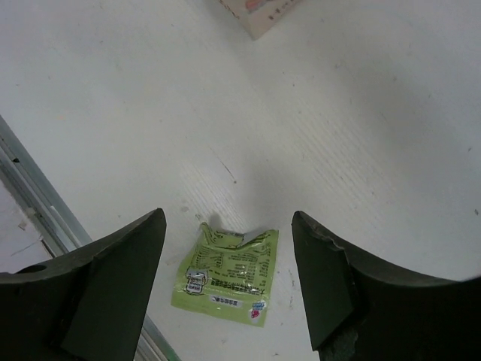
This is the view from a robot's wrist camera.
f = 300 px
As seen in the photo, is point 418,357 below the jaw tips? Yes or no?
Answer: yes
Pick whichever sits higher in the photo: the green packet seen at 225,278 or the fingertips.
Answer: the fingertips
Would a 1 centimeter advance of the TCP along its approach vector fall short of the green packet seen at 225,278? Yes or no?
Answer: yes
